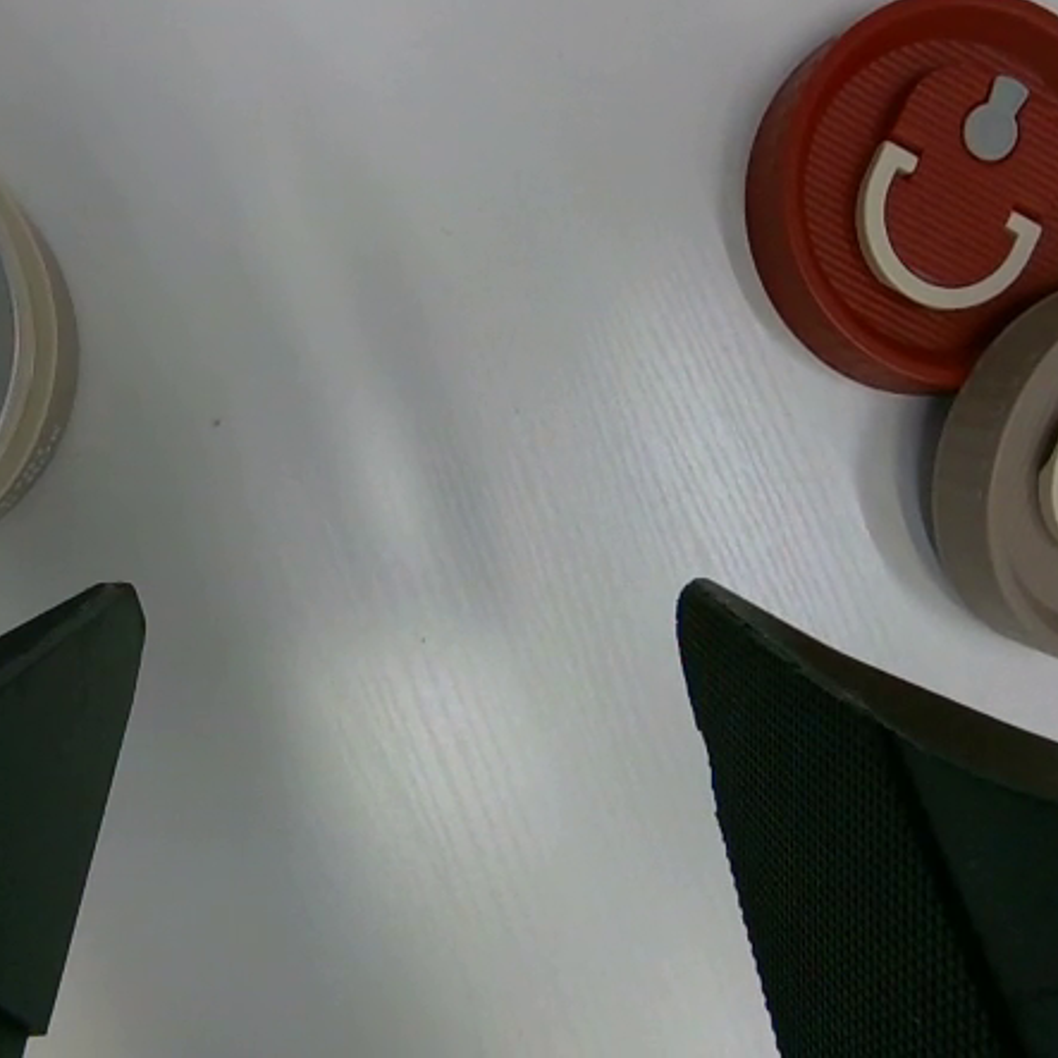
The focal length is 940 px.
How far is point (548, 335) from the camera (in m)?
0.274
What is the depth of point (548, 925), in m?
0.280
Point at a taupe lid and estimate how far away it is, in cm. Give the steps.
Pixel: (1042, 443)
Opposite edges: (1038, 306), (1038, 646)
Apparent size = 646 - 306 = 340 px
Real size ~ 9.8 cm
Depth = focal length * real size / apparent size = 940 * 9.8 / 340 = 27.1 cm
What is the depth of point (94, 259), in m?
0.260
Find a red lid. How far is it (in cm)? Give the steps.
Pixel: (946, 173)
Opposite edges: (839, 38), (1025, 307)
Apparent size = sqrt((1025 - 839)**2 + (307 - 38)**2) = 327 px
Real size ~ 9.7 cm
Depth = focal length * real size / apparent size = 940 * 9.7 / 327 = 27.9 cm
